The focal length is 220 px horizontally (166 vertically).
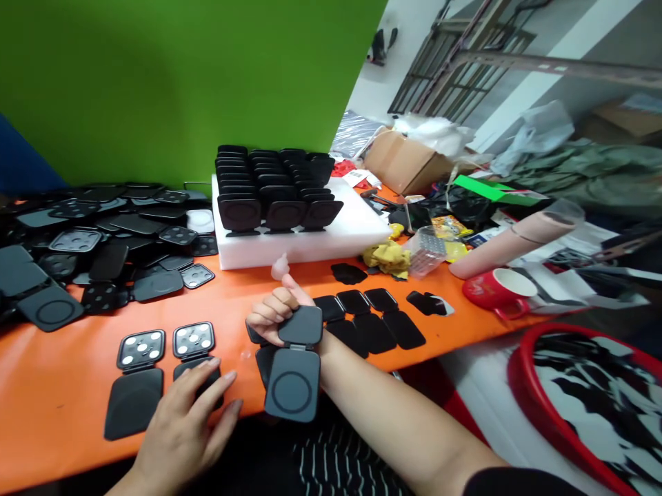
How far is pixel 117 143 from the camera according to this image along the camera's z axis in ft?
1.230

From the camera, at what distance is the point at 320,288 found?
459mm

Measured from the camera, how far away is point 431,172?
2.648ft

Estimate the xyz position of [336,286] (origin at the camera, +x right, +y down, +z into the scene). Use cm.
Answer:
(0.8, 11.0, 47.5)

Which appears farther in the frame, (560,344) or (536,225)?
(560,344)

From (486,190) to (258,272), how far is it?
674mm

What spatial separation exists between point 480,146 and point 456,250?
185.4cm

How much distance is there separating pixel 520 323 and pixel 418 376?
52.2 cm

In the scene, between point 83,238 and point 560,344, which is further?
point 560,344

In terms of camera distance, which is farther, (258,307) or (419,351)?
(419,351)

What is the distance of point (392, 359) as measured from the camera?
39.2 cm

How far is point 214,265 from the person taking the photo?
420mm

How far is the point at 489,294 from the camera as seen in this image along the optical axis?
1.678 feet

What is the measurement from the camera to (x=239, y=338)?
337 millimetres

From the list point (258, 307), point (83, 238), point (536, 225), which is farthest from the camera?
point (536, 225)

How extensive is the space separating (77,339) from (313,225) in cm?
43.5

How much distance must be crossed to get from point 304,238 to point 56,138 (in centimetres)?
58.3

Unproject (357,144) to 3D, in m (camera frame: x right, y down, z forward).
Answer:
(0.111, -0.639, 1.040)

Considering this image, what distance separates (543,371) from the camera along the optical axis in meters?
0.468

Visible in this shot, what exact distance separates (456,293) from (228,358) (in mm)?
508

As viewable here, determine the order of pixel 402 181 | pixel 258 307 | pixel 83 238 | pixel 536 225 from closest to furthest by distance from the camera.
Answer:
pixel 258 307
pixel 83 238
pixel 536 225
pixel 402 181

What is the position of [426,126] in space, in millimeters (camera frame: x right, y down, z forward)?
(298, -520, 758)

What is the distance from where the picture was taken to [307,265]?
0.487 m
